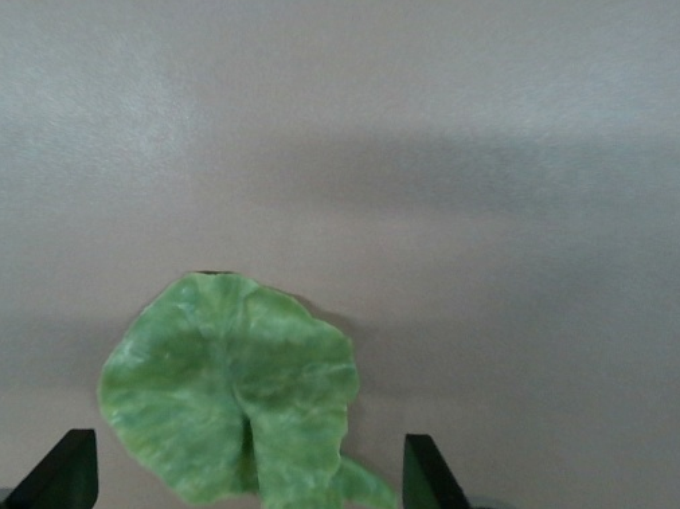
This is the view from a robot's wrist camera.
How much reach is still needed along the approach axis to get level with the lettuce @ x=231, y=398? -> 74 millimetres
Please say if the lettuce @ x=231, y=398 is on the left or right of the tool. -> left
